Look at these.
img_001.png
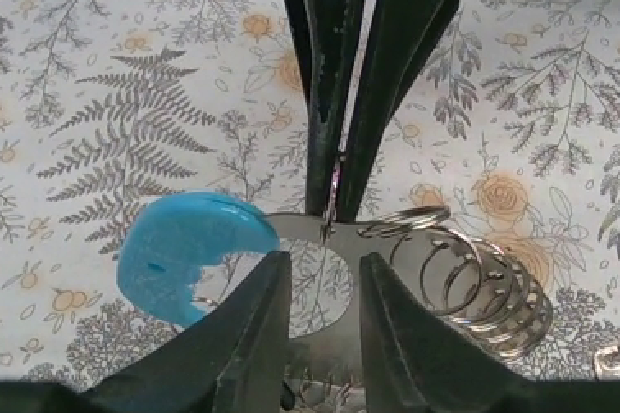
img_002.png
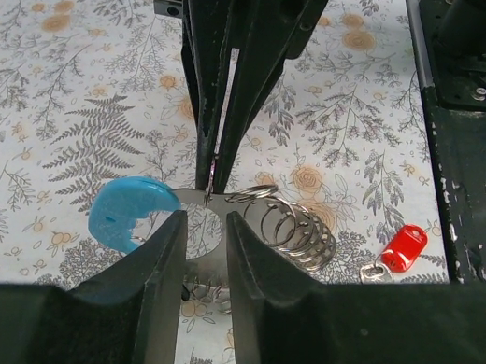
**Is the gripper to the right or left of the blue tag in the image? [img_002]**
Right.

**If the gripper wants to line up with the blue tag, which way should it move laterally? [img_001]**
Left.

